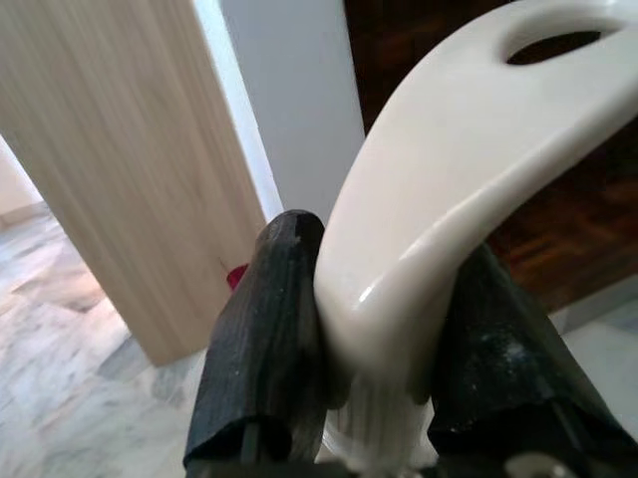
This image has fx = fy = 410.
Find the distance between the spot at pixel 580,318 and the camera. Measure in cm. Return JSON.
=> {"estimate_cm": 90.1}
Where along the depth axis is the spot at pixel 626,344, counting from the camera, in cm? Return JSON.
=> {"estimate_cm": 87.0}
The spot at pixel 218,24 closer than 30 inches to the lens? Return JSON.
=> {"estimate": true}
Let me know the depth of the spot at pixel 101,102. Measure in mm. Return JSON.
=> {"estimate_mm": 816}
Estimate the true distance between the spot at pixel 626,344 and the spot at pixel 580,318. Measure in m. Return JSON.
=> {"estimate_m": 0.098}
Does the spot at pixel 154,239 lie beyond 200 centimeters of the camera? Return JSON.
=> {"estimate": false}
